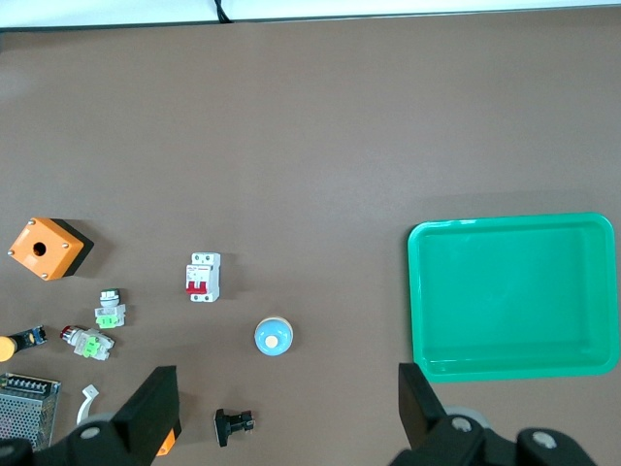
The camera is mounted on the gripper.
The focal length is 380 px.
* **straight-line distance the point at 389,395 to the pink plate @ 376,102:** Not in view.
* **the green tray @ 514,297 depth:** 63.1 cm.
